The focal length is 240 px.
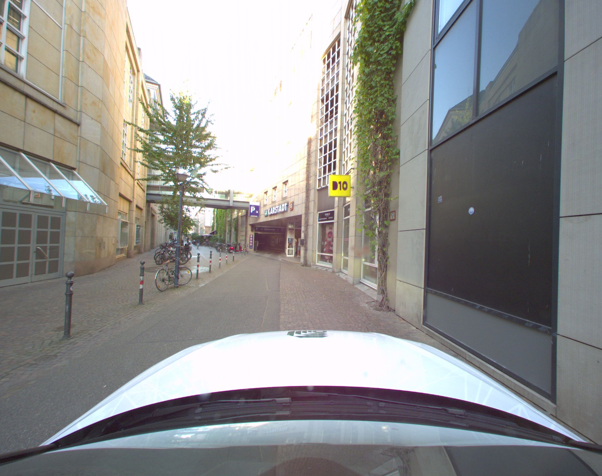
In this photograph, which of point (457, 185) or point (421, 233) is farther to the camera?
point (421, 233)

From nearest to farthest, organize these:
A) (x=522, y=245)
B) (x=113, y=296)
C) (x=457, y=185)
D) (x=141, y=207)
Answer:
(x=522, y=245) < (x=457, y=185) < (x=113, y=296) < (x=141, y=207)

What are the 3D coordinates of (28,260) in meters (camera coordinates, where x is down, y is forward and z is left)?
(0.70, 7.55, 8.40)

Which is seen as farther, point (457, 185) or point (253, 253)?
point (253, 253)

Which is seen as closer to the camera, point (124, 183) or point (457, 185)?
point (457, 185)

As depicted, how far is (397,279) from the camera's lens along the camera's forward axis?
5098 millimetres

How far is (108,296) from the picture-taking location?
6508 millimetres

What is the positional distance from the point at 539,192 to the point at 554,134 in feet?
1.67

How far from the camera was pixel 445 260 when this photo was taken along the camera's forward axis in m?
3.62

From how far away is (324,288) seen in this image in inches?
309

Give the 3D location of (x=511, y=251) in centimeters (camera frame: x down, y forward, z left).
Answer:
(14, 258, -227)

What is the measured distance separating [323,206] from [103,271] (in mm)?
10866

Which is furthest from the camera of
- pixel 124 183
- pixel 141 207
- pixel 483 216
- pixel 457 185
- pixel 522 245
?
pixel 141 207

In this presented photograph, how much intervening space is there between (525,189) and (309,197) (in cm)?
1280

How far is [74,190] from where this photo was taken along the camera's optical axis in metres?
7.97

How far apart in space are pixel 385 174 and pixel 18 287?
419 inches

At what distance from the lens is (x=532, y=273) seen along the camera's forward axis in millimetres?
2356

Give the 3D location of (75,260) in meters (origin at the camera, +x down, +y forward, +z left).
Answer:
(0.81, 8.87, 8.16)

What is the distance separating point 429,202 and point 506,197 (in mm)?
1531

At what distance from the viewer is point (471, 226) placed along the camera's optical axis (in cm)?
311

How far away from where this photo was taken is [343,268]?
11270 millimetres

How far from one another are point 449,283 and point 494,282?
2.61 feet

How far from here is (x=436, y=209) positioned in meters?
3.95
